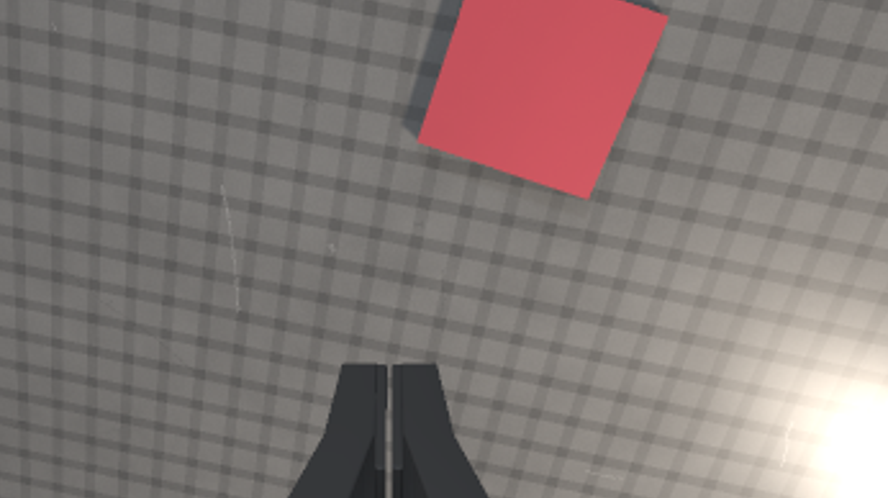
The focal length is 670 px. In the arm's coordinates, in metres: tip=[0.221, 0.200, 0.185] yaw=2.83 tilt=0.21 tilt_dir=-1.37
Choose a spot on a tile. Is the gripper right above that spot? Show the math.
Tile: pixel (540, 75)
Spot straight below the gripper: (416, 258)
Offset right in the image: about 0.036 m
Offset up in the image: about 0.061 m
Image right, in the arm's axes = (cos(yaw), sin(yaw)) = (cos(2.83), sin(2.83)) = (-0.952, 0.307)
Image up, in the arm's axes = (-sin(yaw), cos(yaw)) = (-0.307, -0.952)
Move = offset right * image right + offset up * image up = 0.036 * (-0.952, 0.307) + 0.061 * (-0.307, -0.952) = (-0.053, -0.047) m
New position = tip + move = (0.221, 0.200) + (-0.053, -0.047) = (0.168, 0.153) m
Length of the move = sqrt((-0.053)^2 + (-0.047)^2) = 0.071 m
Lined up (within 0.02 m)? 0.071 >= 0.02, so no
